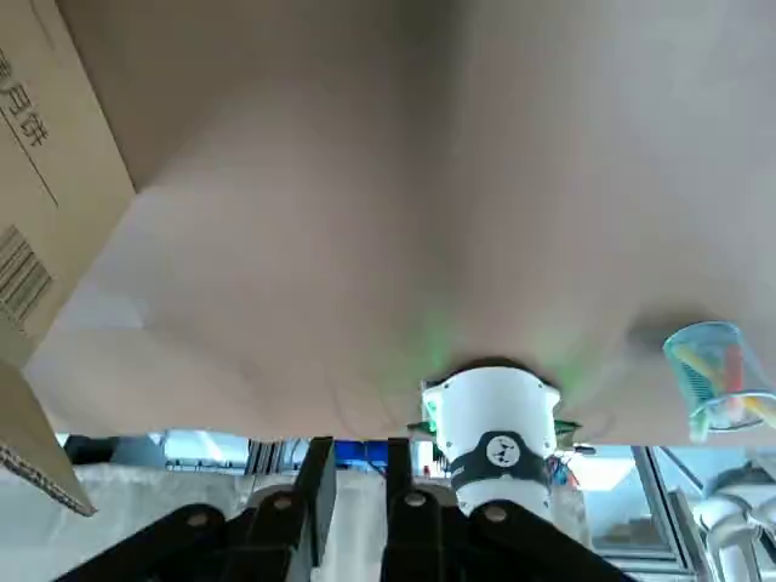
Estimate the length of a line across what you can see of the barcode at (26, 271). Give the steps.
Real size ~ 4.8 cm
Edges: (26, 240), (26, 319)
Size in the image = 319 - 240 = 79 px
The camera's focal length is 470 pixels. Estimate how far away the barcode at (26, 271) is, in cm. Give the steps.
Distance from the camera = focal length * real size / size in the image = 470 * 4.8 / 79 = 28.6 cm
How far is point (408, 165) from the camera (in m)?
0.397
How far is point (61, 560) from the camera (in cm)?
132.8
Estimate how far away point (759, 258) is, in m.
0.458
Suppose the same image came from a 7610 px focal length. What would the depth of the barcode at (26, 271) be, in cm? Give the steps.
Distance from the camera = focal length * real size / size in the image = 7610 * 4.8 / 79 = 462.4 cm
